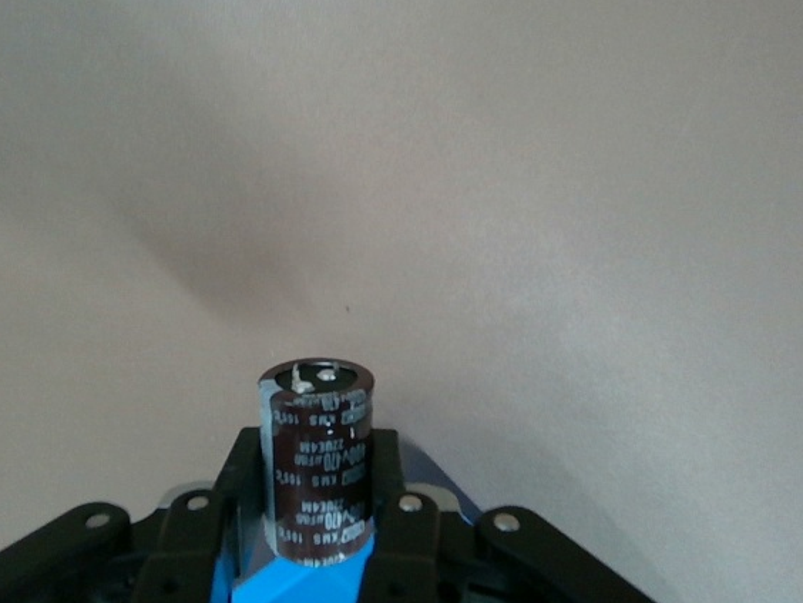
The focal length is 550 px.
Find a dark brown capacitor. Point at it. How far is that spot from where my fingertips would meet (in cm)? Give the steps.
Where the fingertips would meet: pixel (317, 480), depth ≈ 16.4 cm
Dark brown capacitor: pixel (315, 452), depth ≈ 13.3 cm
Forward = object depth - fingertip depth = 13.3 - 16.4 = -3.1 cm
Right of the fingertips ≈ 0.2 cm
Down from the fingertips ≈ -1.9 cm
Total distance = √(forward² + right² + down²) = √((-3.1)² + 0.2² + (-1.9)²) = 3.6 cm
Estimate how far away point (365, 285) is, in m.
0.24
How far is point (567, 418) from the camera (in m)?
0.25
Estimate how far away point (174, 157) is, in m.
0.23
